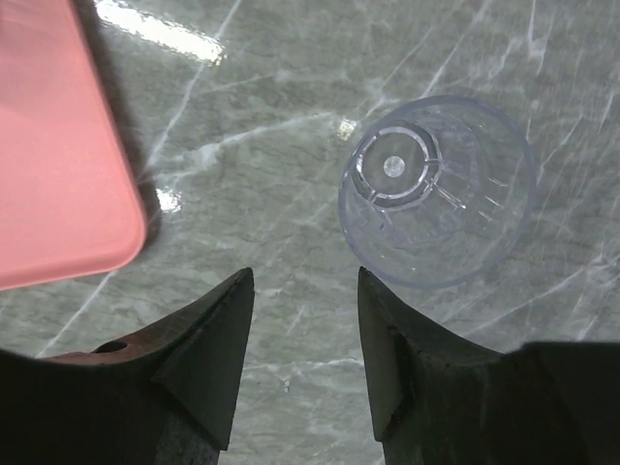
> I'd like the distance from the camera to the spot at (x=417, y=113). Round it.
23 centimetres
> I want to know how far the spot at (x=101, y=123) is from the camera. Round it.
22 centimetres
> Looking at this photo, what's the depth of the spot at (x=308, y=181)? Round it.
25 centimetres
